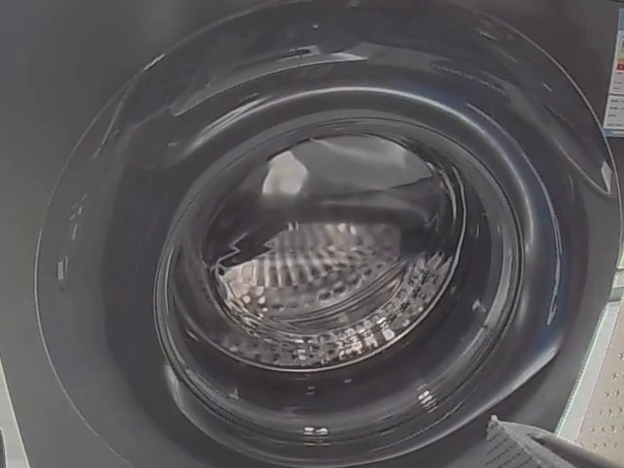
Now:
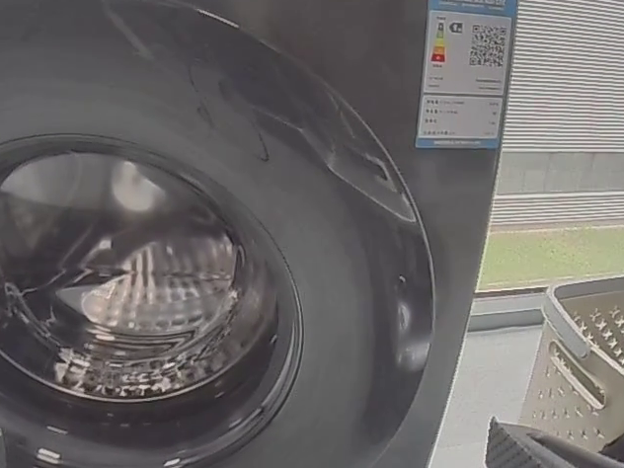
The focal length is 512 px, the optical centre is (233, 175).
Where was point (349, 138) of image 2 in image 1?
[577, 127]
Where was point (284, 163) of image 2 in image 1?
[530, 146]
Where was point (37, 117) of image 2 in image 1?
[344, 102]
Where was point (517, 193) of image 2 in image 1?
hidden
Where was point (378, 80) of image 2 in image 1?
[583, 83]
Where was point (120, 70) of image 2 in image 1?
[424, 66]
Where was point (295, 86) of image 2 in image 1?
[550, 86]
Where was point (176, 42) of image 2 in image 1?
[469, 46]
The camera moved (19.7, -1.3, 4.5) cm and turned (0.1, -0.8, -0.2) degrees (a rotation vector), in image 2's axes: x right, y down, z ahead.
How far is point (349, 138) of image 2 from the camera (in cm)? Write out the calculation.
Same point in image 1: (577, 127)
Lens distortion: too large to triangulate
Depth by eye ≈ 29.2 cm
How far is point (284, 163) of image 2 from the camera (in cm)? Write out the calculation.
Same point in image 1: (530, 146)
Lens distortion: too large to triangulate
Depth by eye ≈ 30.2 cm
